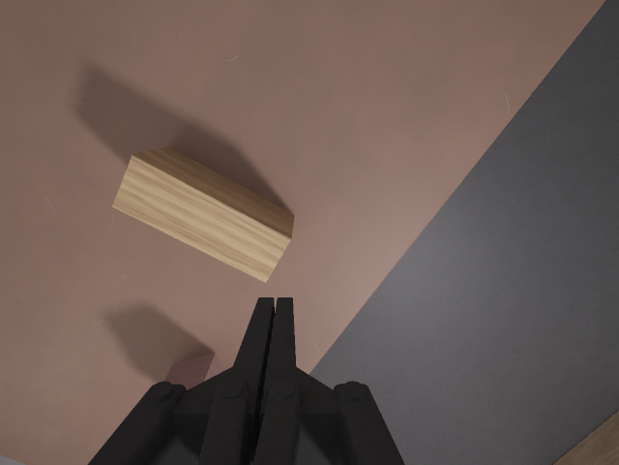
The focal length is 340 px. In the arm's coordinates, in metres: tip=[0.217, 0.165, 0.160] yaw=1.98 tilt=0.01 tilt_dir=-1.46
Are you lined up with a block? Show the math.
Block: pixel (205, 210)
Spot straight below the gripper: (294, 199)
Error right in the picture ≈ -0.057 m
Error up in the picture ≈ 0.006 m (measured parallel to the ground, though from here the point appears below the landing spot)
Picture right, in the arm's axes = (cos(yaw), sin(yaw)) = (cos(1.98), sin(1.98)) = (-0.398, 0.917)
Picture up, in the arm's axes = (-sin(yaw), cos(yaw)) = (-0.917, -0.398)
Move = error right * picture right + error up * picture up = -0.057 * (-0.398, 0.917) + 0.006 * (-0.917, -0.398) = (0.017, -0.055) m
New position = tip + move = (0.217, 0.165) + (0.017, -0.055) = (0.234, 0.110) m
Distance to move = sqrt(0.017^2 + (-0.055)^2) = 0.058 m
Lined up (within 0.02 m)? 0.058 >= 0.02, so no
